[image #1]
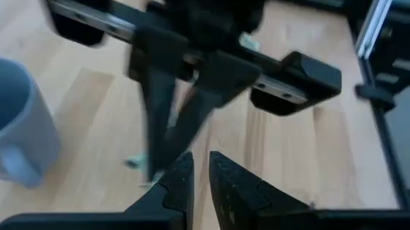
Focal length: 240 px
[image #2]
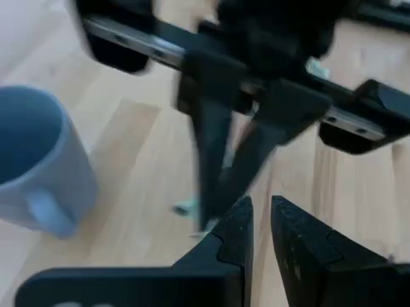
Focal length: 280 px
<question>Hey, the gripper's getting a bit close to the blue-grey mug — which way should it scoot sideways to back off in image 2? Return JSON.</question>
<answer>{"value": "right"}</answer>
